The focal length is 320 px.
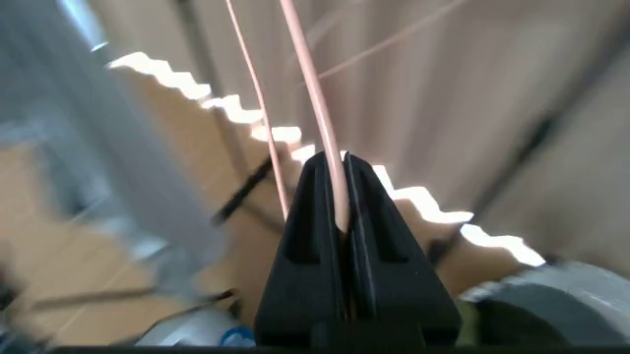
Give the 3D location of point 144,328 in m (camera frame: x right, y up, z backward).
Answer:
(-0.566, -0.509, -1.059)

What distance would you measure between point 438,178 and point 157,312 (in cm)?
107.3

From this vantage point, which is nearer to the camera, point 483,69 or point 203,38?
point 483,69

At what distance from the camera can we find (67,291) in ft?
3.718

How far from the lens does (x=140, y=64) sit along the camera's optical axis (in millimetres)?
1426

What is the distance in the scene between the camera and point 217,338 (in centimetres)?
81.5

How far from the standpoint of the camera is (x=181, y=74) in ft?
4.440

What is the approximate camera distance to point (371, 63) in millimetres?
833

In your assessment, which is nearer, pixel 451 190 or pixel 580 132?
pixel 580 132

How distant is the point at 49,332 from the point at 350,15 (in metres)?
1.374

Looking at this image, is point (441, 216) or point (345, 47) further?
point (441, 216)

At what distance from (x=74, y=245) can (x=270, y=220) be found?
0.790 meters

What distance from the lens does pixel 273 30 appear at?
0.900 meters

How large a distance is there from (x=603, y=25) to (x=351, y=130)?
0.675 m

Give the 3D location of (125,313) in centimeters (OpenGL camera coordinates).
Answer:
(-64.6, -46.9, -108.8)

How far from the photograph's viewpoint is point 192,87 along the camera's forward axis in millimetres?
1406

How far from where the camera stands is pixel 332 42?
836mm

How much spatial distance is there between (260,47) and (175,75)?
1.959 feet

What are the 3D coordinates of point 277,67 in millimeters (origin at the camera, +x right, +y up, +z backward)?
(-115, 354, -1023)

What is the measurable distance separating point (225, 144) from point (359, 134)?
0.576m

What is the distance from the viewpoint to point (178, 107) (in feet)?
4.735
